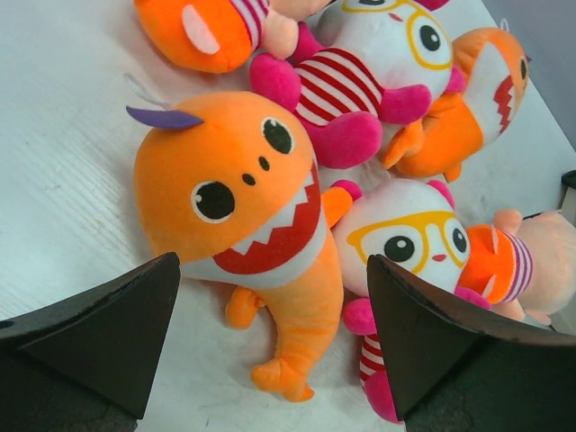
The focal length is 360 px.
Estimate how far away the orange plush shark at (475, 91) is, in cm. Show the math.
Actual size ≈ 16.8 cm
Edges: (422, 176), (511, 35)
Size in pixels = √((511 - 422)² + (176 - 35)²) = 167 px
Distance = focal length · actual size / size in pixels = 360 · 16.8 / 167 = 36.2 cm
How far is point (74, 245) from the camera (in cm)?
22.7
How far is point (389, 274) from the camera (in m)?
0.117
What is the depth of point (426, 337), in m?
0.086
